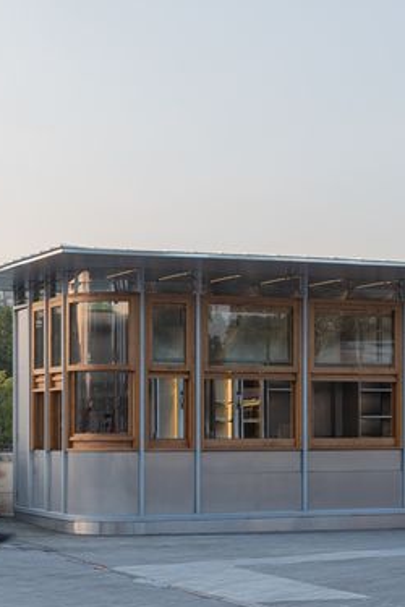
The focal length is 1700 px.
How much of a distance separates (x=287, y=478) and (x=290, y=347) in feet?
6.05

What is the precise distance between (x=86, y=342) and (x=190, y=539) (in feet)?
10.3

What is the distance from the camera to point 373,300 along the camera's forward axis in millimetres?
24502

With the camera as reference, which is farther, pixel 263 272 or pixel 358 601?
pixel 263 272

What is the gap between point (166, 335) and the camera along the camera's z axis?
23.3 meters

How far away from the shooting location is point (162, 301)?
23.2m

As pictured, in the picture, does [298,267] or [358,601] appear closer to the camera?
[358,601]

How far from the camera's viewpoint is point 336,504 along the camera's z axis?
24.2 metres

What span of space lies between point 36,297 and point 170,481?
3.78 m

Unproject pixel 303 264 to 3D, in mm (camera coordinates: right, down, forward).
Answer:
(1356, -519, 22772)

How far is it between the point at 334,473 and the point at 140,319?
12.1 feet

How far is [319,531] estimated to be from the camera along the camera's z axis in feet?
77.6

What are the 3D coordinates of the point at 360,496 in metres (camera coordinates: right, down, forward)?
(2.25, 2.74, 24.31)

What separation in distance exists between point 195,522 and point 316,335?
10.7 ft

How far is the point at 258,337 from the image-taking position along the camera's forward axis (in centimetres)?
2391

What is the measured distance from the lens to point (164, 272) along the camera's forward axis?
23.0 metres

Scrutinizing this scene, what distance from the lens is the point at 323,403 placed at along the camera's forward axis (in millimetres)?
24265

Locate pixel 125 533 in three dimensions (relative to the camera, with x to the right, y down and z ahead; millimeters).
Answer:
(-1009, 3022, 22641)

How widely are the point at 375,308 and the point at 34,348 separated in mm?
5036

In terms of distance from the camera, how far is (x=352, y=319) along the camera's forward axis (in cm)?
2445
